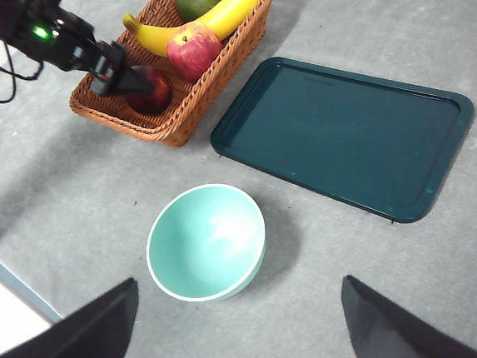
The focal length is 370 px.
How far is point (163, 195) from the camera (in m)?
0.468
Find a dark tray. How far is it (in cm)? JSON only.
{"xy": [346, 132], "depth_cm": 42.8}
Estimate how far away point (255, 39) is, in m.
0.531
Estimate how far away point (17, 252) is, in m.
0.492
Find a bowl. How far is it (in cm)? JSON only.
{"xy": [206, 241], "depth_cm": 41.7}
